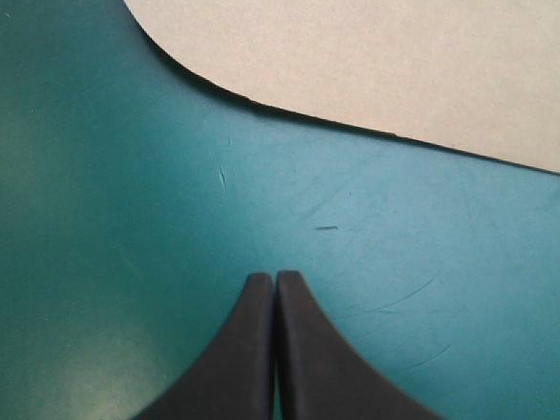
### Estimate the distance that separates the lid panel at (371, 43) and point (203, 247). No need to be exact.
Approximately 12 cm.

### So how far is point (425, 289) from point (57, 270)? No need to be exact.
roughly 15 cm

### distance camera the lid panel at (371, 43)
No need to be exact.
The camera is 22 cm from the lid panel at (371, 43).

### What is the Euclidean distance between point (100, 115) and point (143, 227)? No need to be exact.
It comes to 6 cm.

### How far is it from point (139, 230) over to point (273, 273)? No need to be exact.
6 cm

